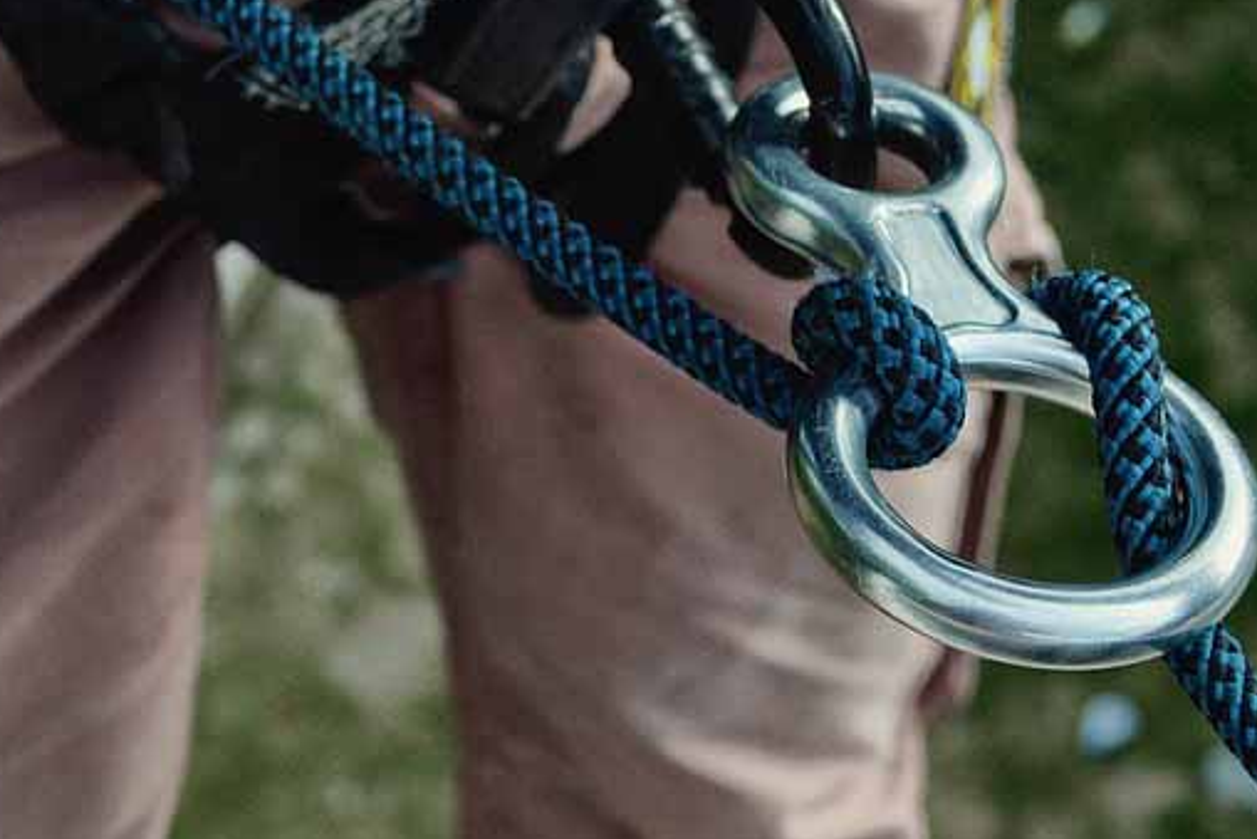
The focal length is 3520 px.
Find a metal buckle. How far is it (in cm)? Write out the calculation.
Position in the image: (988, 357)
Endpoints: (775, 85), (1141, 659)
Apparent size = sqrt((1141 - 775)**2 + (659 - 85)**2) = 681 px
Actual size ~ 11.0 cm
Depth = focal length * actual size / apparent size = 3520 * 11.0 / 681 = 56.9 cm
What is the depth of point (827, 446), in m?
0.562
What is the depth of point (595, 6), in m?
0.693
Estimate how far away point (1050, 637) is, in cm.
53.2
